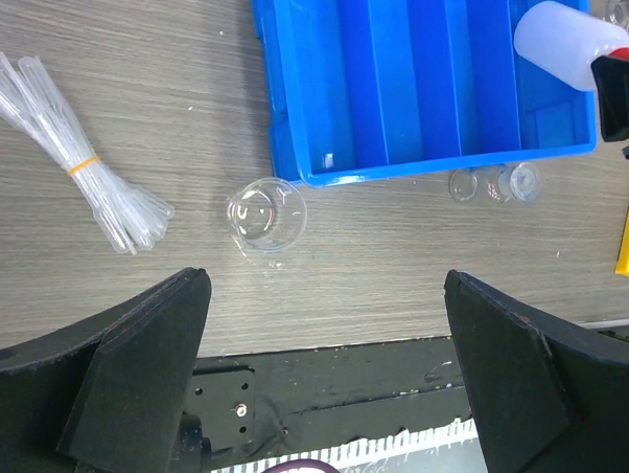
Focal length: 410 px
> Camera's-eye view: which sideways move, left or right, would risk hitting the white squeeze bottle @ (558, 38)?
right
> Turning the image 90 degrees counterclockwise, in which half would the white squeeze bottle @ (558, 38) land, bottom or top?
top
